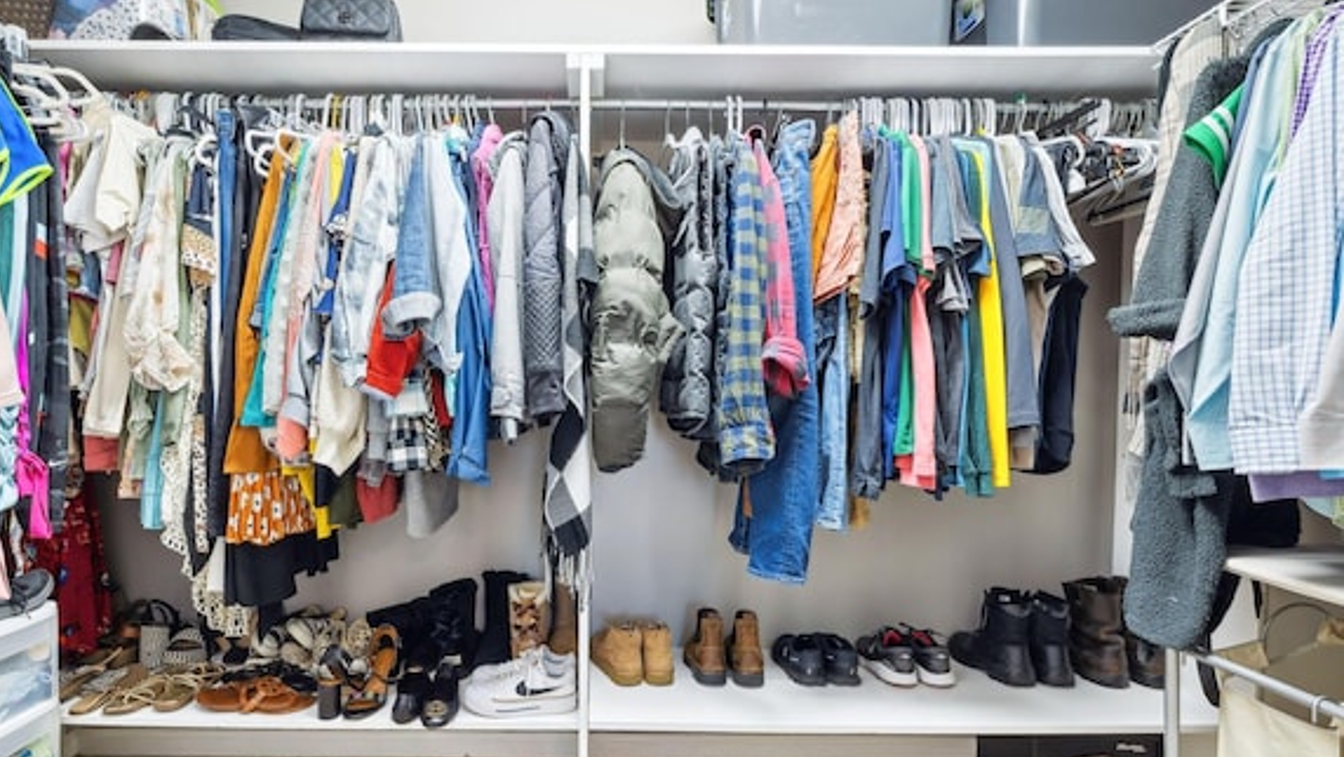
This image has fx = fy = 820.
Give me the width of the sandal at (254, 697), please.

0.07 m.

Report the longest visible dimension of the sandal at (254, 697).

0.26 m.

What's the camera's distance to the white sneaker at (522, 685)?

1.80 m.

What's the span of the white sneaker at (522, 685) along its longest direction?

0.25 m.

Find the real distance, not the image one, between the white sneaker at (522, 685) and the sandal at (254, 697).

0.60 m.

